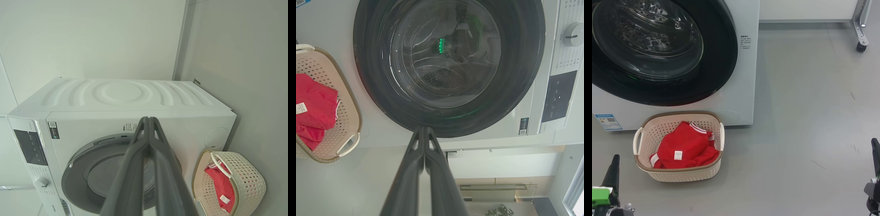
1. What is the depth value of the spot at [510, 26] in cm? A rough figure will do.
roughly 38 centimeters
2. the depth at the spot at [525, 129] in cm? A rough figure will do.
roughly 53 centimeters
3. distance camera the spot at [410, 81]
(Unit: cm) A rough figure will do.
roughly 49 centimeters
4. Given the spot at [338, 193] and the spot at [507, 25], return the one farther from the camera.
the spot at [338, 193]
5. What distance is there between the spot at [525, 129] and the spot at [507, 25] in cm? A rough figure will do.
roughly 34 centimeters
6. What distance separates the spot at [510, 26] from the spot at [414, 122] in cm? A rough figure will do.
roughly 37 centimeters
7. Need depth of the spot at [414, 122] from the camera. (Unit: cm) A rough figure will do.
roughly 48 centimeters
